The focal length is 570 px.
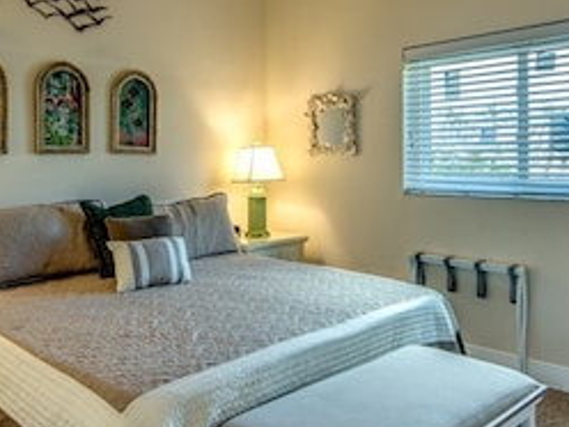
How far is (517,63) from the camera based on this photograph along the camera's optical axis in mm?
3215

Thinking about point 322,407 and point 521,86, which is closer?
point 322,407

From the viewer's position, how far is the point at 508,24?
318 centimetres

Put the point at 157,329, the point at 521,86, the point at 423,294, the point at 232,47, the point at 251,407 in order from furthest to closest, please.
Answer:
the point at 232,47 → the point at 521,86 → the point at 423,294 → the point at 157,329 → the point at 251,407

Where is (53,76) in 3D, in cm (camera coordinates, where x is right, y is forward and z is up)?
(-133, 307, 79)

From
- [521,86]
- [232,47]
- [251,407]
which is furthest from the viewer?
[232,47]

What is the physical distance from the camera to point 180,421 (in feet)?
4.80

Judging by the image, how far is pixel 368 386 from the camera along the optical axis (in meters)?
1.81

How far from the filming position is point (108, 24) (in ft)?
10.9

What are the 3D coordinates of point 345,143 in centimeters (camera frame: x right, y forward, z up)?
(38, 391, 49)

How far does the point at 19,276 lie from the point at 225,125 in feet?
6.55

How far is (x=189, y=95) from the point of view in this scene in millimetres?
3847

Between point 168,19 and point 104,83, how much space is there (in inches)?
26.6

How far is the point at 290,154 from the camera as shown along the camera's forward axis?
4289mm

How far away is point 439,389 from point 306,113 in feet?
8.68

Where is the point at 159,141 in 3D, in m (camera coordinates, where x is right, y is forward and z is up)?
(-0.85, 3.67, 0.49)

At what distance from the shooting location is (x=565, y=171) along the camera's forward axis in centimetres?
312

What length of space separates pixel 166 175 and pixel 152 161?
146mm

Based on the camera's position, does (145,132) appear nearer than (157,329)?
No

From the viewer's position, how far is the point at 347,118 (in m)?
3.86

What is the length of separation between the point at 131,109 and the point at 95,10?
64 centimetres

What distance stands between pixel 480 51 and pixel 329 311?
1.89 metres

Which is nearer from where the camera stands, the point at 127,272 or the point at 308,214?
the point at 127,272
